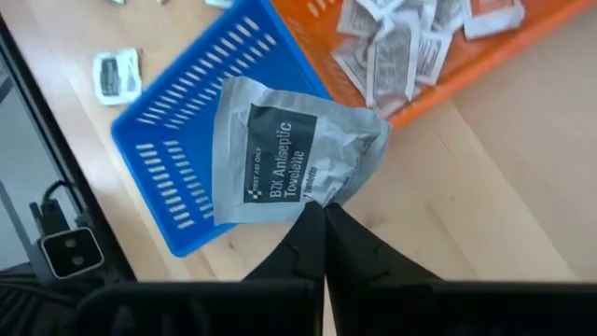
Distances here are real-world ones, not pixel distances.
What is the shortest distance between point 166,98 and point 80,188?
0.180 meters

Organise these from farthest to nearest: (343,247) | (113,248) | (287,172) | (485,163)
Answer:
(113,248)
(485,163)
(287,172)
(343,247)

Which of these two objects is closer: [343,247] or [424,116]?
[343,247]

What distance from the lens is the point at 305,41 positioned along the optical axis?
18.5 cm

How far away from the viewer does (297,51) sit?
0.556 feet

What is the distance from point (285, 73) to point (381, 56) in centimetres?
7.1

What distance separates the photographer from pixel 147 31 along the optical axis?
276mm

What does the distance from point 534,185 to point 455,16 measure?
0.375 ft

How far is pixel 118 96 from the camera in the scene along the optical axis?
290mm

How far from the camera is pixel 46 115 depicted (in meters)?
0.333

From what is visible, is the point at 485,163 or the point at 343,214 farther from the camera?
the point at 485,163

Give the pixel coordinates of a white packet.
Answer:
(279,153)

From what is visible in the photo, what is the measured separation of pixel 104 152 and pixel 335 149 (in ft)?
0.948

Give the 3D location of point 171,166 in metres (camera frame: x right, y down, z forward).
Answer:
(-0.102, -0.001, 0.246)

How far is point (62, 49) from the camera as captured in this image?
316mm

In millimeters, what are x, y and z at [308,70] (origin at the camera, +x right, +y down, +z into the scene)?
(6, -54, 168)

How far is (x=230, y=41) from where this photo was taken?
0.202 metres

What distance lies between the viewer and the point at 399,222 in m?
0.214
